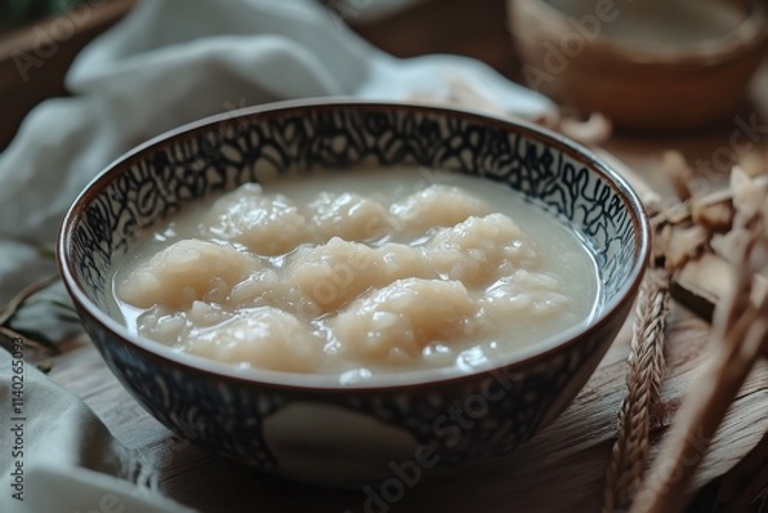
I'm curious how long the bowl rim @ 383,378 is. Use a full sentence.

At its longest, the bowl rim @ 383,378 measures roughly 15.3 cm.

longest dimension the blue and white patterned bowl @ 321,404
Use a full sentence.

Lengthwise, the blue and white patterned bowl @ 321,404 comes in at around 15.2 cm.

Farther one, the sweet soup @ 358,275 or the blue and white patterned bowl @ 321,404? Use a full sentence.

Comparing the blue and white patterned bowl @ 321,404 and the sweet soup @ 358,275, the more distant object is the sweet soup.

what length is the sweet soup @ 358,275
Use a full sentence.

The length of the sweet soup @ 358,275 is about 14.0 cm.

